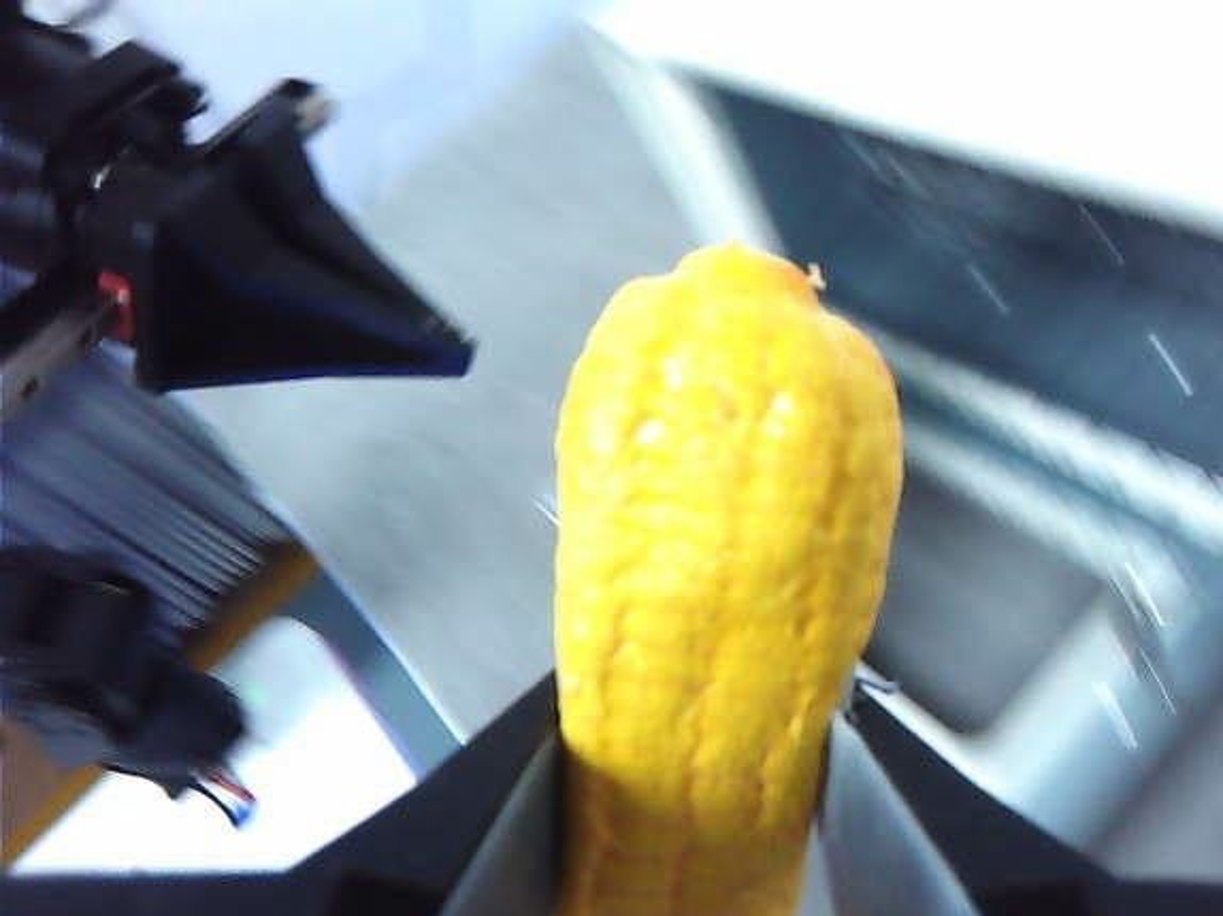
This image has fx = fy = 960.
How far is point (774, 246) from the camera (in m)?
0.482
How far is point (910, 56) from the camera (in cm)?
31.7
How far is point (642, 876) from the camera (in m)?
0.107
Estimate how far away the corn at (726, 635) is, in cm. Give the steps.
Real span: about 3.5 cm
Edge pixels: (554, 627), (865, 642)
Span in the image = sqrt((865 - 554)^2 + (642 - 627)^2) = 311 px
Depth = focal length * real span / span in the image = 960 * 3.5 / 311 = 10.8 cm
